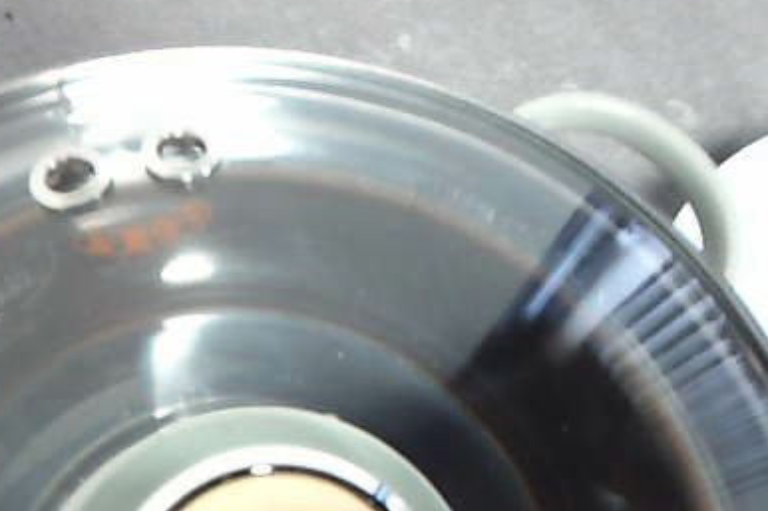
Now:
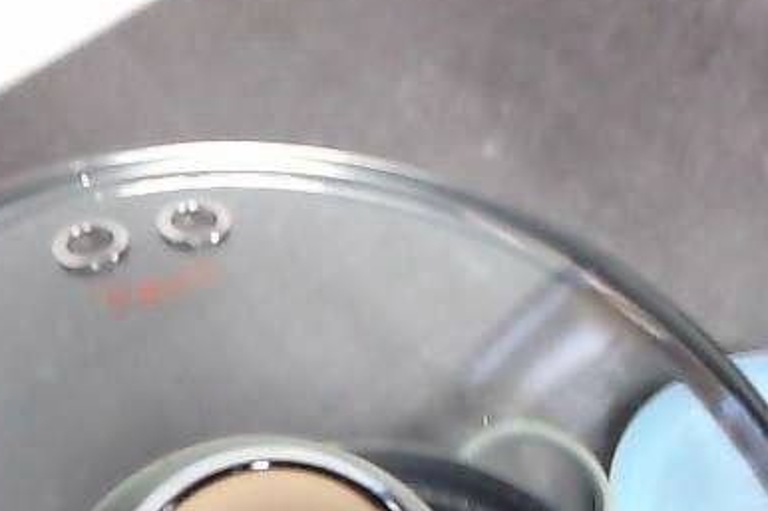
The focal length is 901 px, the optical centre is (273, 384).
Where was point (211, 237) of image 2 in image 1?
moved
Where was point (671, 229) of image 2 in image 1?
out of view
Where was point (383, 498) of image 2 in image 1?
moved
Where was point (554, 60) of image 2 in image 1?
out of view
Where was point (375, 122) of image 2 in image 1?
out of view
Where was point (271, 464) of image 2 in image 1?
moved
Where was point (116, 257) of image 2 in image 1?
moved
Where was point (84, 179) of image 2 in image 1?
moved
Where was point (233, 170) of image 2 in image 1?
moved
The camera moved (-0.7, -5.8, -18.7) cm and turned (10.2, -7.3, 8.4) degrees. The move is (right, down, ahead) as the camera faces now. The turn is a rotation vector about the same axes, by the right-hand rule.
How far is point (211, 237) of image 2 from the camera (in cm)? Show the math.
Match in image 1: it moved, so can't triangulate
Depth ≈ 19.7 cm
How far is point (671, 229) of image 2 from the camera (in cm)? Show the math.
Match in image 1: out of view, so can't triangulate
Depth ≈ 58.4 cm
